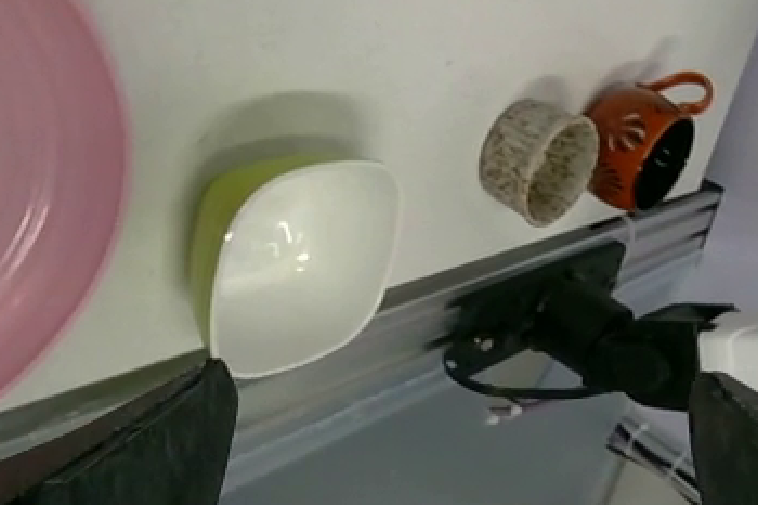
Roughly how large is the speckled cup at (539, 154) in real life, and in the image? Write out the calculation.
Physical size ≈ 6.5 cm
Endpoints: (512, 210), (562, 111)
Size in pixels = sqrt((562 - 512)^2 + (210 - 111)^2) = 111 px
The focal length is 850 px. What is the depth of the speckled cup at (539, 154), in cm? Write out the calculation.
Distance from the camera = focal length * physical size / size in pixels = 850 * 6.5 / 111 = 49.8 cm
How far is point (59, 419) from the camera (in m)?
0.366
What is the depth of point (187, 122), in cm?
34.4
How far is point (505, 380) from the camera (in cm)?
68.4
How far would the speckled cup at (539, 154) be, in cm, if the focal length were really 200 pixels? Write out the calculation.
Distance from the camera = focal length * physical size / size in pixels = 200 * 6.5 / 111 = 11.7 cm
